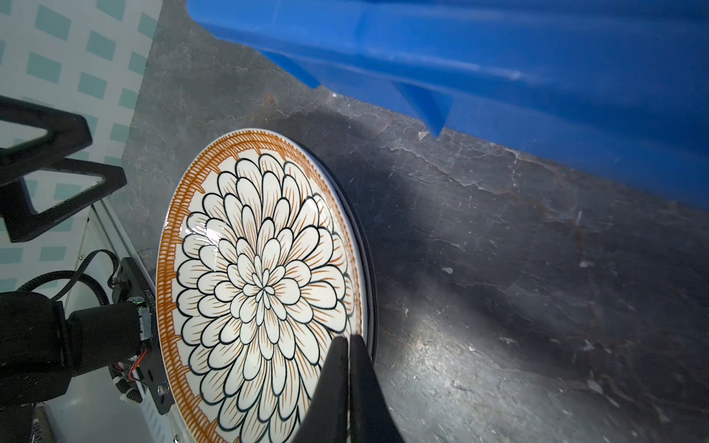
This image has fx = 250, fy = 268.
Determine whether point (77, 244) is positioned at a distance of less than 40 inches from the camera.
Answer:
yes
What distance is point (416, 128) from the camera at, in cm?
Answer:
Approximately 15.4 centimeters.
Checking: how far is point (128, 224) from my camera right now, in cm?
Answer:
Approximately 37.7 centimeters.
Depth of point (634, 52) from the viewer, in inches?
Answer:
It's about 1.4 inches away.
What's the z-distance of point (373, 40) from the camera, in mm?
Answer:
60 millimeters or so.
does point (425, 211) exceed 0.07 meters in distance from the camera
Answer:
yes
